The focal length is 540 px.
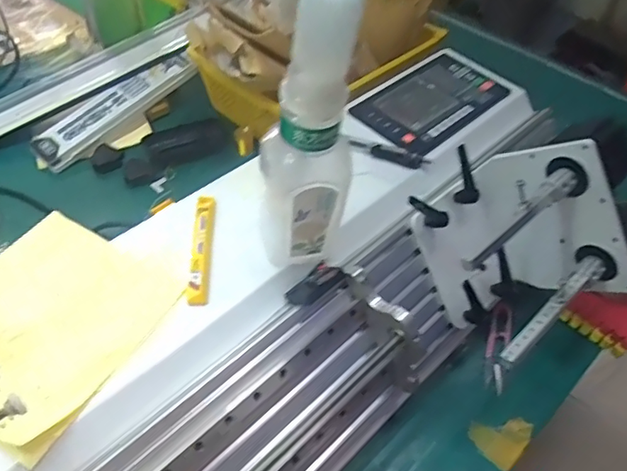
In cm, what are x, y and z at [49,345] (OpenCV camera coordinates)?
(-17.7, 7.4, 36.6)

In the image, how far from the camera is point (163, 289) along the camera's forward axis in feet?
1.31

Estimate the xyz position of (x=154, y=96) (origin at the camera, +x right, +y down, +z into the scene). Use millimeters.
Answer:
(-215, -188, 735)

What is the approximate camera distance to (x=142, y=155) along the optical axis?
69.4 cm

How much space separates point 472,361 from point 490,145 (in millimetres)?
330

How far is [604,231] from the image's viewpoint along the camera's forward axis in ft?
1.47

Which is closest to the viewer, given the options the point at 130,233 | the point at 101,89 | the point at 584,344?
the point at 130,233

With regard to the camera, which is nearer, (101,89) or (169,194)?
(169,194)

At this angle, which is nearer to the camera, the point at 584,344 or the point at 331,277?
the point at 331,277

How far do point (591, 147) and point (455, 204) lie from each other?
0.12 meters

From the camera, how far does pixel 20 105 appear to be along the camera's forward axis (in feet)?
2.50

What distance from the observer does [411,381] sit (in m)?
0.45

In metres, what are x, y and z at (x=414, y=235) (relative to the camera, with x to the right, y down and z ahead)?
(0.089, 0.000, 0.478)

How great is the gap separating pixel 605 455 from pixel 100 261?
4.777 feet

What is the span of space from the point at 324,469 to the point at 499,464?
0.15m

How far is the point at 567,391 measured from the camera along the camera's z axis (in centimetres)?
55.6

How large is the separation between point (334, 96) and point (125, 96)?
18.96 inches

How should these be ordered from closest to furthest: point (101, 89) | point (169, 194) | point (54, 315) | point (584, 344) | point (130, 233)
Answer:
point (54, 315) → point (130, 233) → point (584, 344) → point (169, 194) → point (101, 89)

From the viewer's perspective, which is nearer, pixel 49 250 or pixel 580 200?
pixel 49 250

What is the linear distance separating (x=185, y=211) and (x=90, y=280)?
9.1 cm

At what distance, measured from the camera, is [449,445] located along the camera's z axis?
475 mm

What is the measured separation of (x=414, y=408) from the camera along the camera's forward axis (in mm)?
487

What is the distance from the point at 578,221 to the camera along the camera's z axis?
1.521 ft
